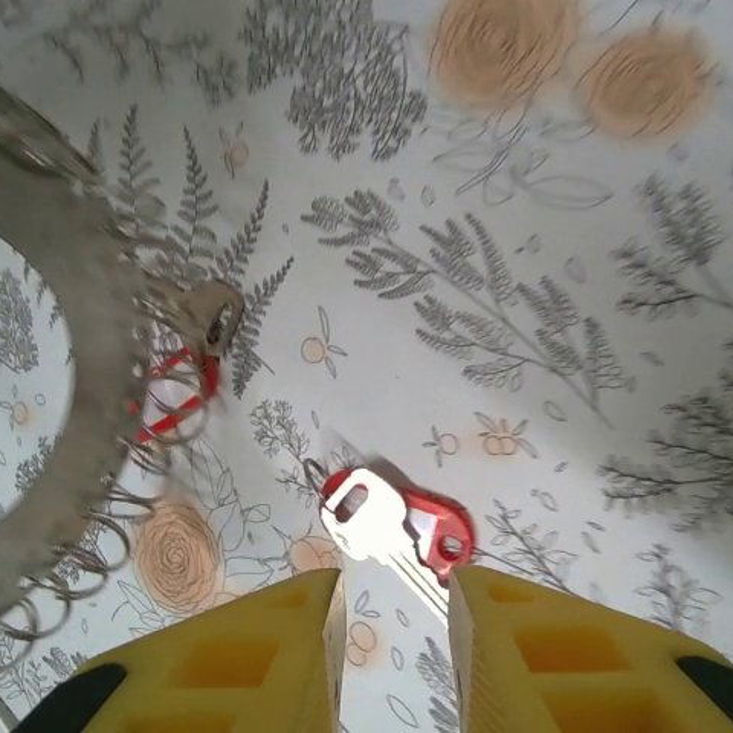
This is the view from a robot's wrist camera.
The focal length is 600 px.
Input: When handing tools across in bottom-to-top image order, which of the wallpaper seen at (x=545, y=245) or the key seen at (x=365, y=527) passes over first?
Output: the key
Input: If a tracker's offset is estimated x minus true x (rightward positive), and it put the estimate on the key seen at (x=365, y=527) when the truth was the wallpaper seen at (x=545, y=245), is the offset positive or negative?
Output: negative
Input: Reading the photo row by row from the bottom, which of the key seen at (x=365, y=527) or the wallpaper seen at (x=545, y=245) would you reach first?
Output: the key
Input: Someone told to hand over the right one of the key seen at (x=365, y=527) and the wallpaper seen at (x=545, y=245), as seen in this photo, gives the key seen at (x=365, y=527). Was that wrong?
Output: yes
